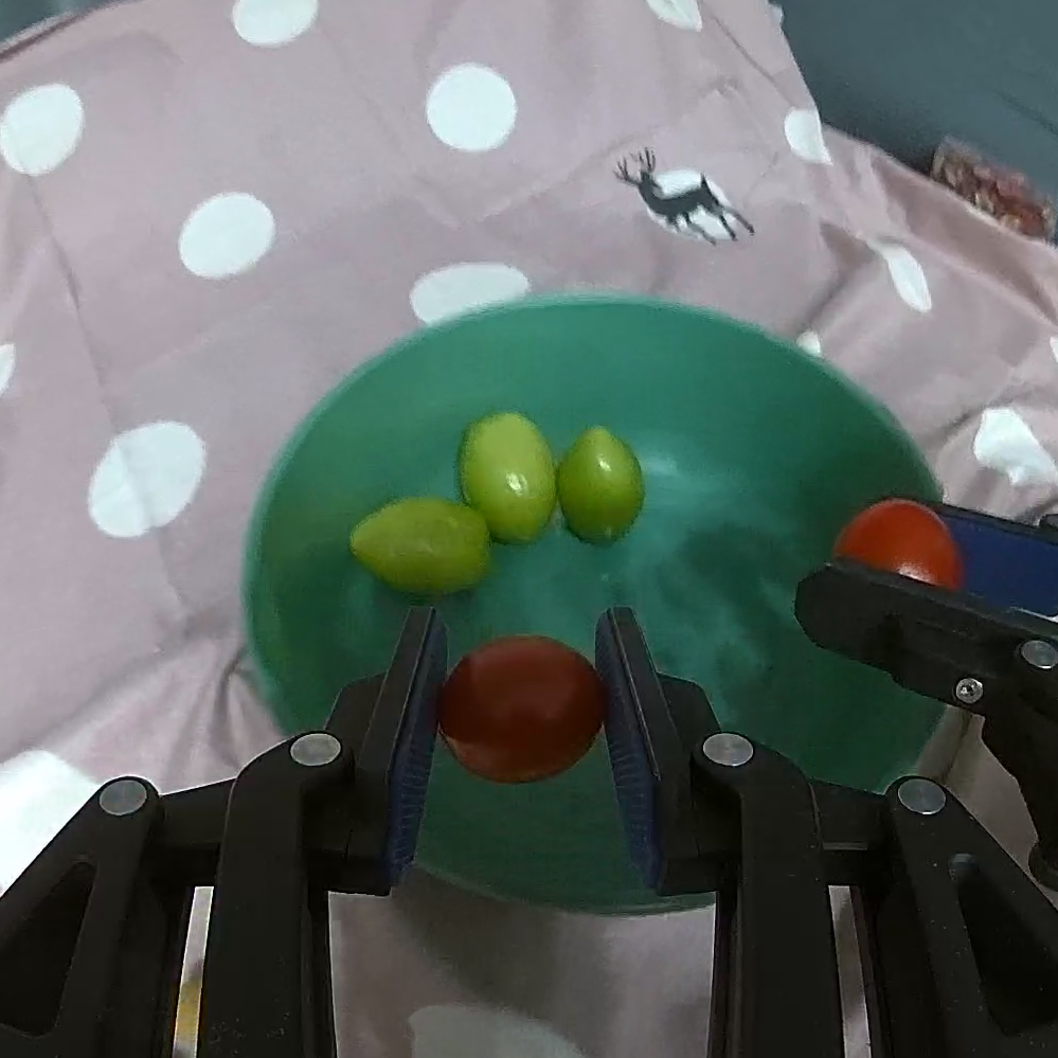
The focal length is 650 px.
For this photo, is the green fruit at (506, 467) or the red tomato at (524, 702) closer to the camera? red tomato
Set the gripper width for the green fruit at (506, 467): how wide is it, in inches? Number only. 1.4
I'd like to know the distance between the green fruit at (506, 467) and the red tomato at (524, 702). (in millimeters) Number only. 146
